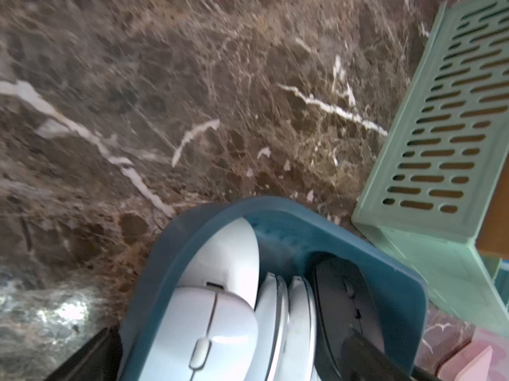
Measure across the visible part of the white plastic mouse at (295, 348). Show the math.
Real span ~ 1.8 cm
Opposite edges: (283, 346), (314, 352)
Span in pixels = sqrt((314 - 283)**2 + (352 - 346)**2) = 32 px
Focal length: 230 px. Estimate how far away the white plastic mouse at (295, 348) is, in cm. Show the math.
Depth = focal length * real span / span in pixels = 230 * 1.8 / 32 = 12.9 cm
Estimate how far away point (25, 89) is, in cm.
10.6
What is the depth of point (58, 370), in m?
0.068
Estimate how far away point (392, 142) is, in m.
0.241
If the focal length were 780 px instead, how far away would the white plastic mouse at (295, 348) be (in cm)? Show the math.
Depth = focal length * real span / span in pixels = 780 * 1.8 / 32 = 43.9 cm
